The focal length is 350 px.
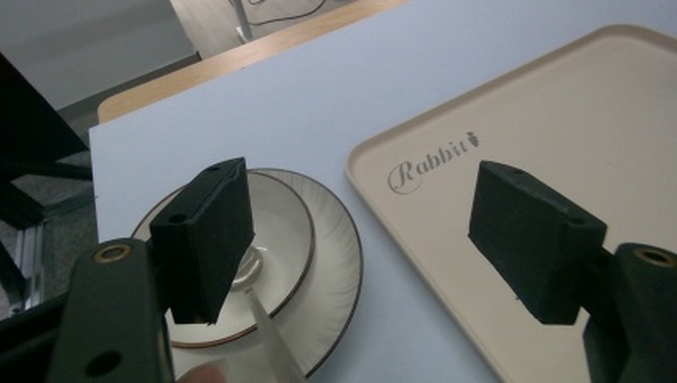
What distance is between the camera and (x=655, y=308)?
0.057 metres

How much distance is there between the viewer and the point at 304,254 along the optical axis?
23.2 centimetres

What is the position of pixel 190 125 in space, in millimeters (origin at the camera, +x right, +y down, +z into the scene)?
(-170, -76, 397)

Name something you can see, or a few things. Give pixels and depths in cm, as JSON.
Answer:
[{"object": "metal spoon", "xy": [267, 339], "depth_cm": 15.6}, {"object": "small white plate", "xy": [275, 232], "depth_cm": 24.8}, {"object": "larger ribbed plate", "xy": [336, 272], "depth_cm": 24.5}, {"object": "tray", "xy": [575, 128], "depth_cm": 31.9}]

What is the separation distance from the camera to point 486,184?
102 millimetres

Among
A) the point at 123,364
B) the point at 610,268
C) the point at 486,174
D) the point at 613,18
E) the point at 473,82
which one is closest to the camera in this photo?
the point at 123,364

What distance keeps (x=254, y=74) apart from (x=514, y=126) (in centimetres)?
31.4

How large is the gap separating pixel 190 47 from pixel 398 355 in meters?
1.893

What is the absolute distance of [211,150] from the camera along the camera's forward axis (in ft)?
1.199

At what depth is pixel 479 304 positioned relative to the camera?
0.235m

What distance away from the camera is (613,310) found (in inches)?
2.64

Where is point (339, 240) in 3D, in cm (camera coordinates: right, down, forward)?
(0.0, 3.6, 25.6)

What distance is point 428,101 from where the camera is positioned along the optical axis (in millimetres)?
372

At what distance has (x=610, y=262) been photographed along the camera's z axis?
0.235ft

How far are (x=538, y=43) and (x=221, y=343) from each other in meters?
0.457

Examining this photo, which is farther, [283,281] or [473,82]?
[473,82]

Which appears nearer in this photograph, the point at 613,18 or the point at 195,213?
the point at 195,213

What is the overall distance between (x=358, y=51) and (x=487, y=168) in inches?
15.36
